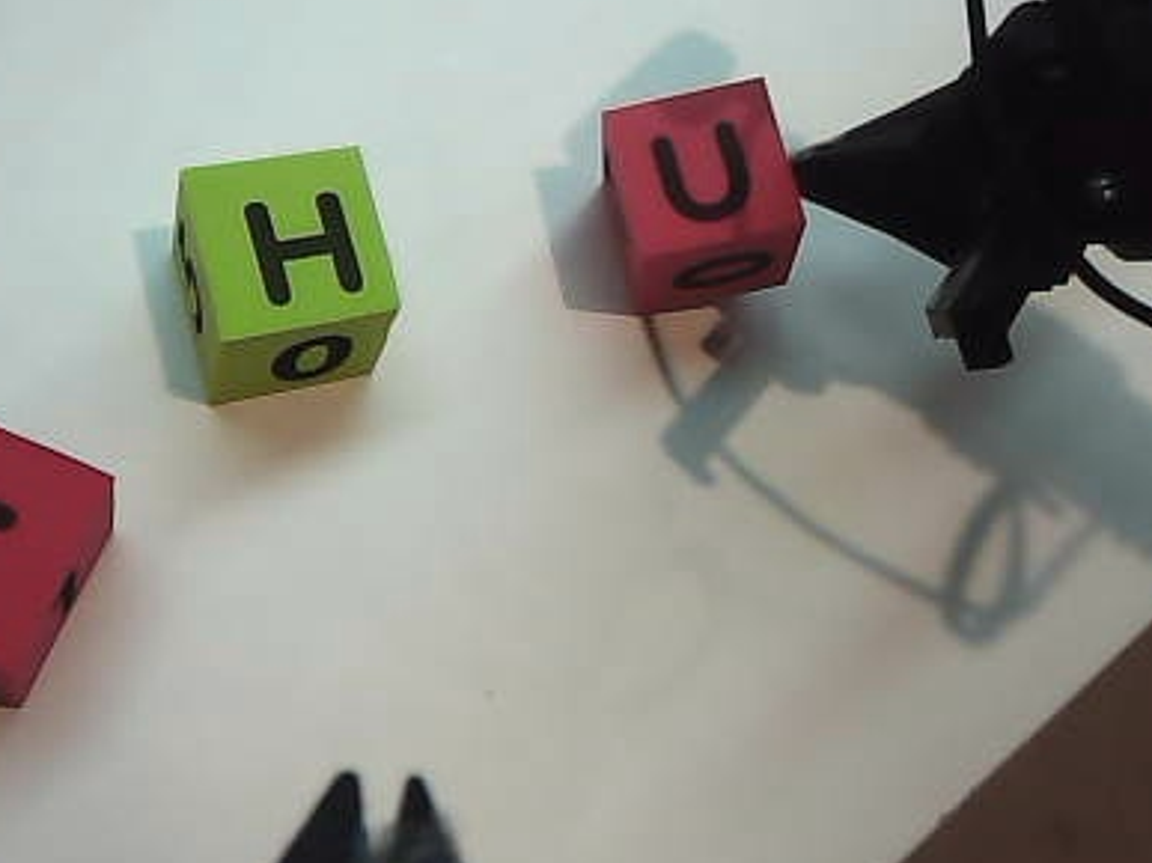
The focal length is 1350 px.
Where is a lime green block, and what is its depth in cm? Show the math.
Position in the image: (287, 278)
Endpoints: (263, 159), (308, 381)
Size in pixels = sqrt((308 - 263)**2 + (381 - 159)**2) = 227 px
True size ~ 6.5 cm
Distance = focal length * true size / size in pixels = 1350 * 6.5 / 227 = 38.7 cm
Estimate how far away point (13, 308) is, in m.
0.387
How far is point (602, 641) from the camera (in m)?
0.392
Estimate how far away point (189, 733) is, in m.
0.353
